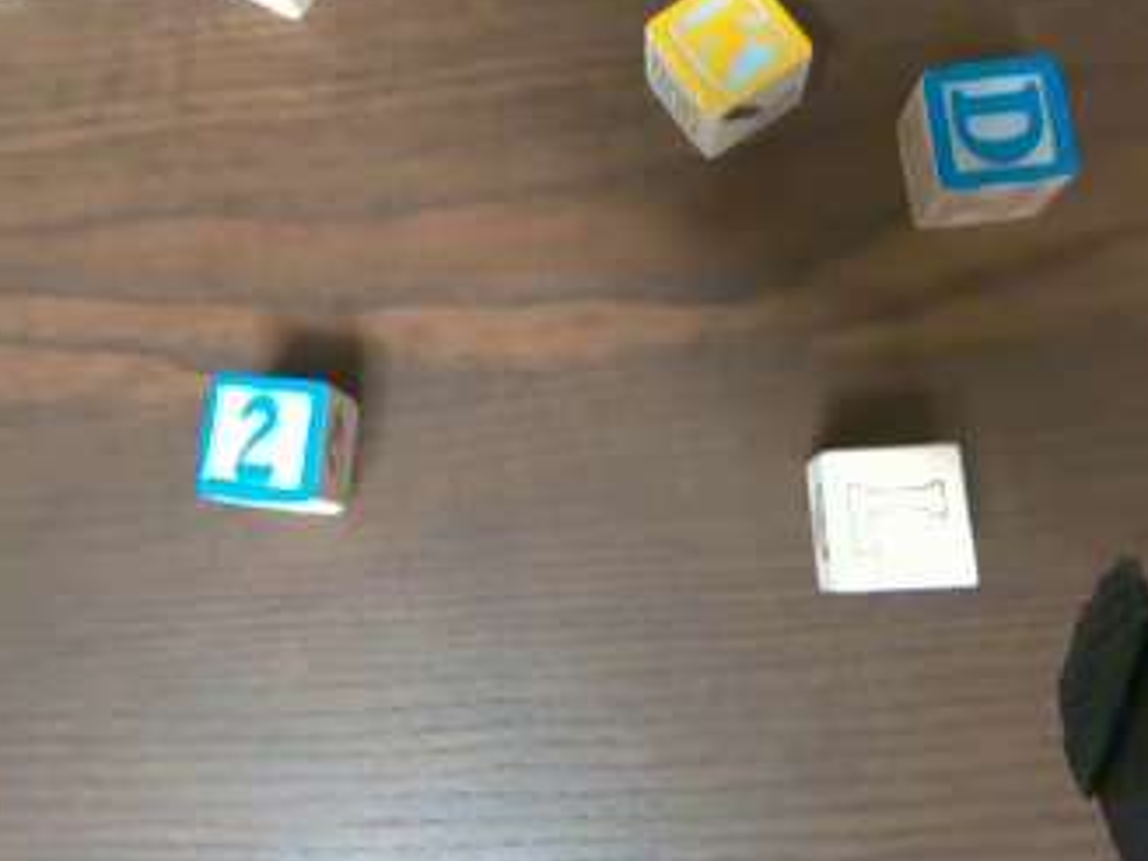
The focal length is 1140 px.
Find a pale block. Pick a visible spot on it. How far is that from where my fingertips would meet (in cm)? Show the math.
Where the fingertips would meet: at (463, 742), depth ≈ 9.5 cm
Pale block: at (890, 526), depth ≈ 24.4 cm
Forward = object depth − fingertip depth = 24.4 − 9.5 = 14.9 cm
Right of the fingertips ≈ 9.2 cm
Down from the fingertips ≈ 0.9 cm
Total distance = √(forward² + right² + down²) = √(14.9² + 9.2² + 0.9²) = 17.5 cm
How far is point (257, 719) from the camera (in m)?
0.288
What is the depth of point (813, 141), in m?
0.297
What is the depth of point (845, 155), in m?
0.295
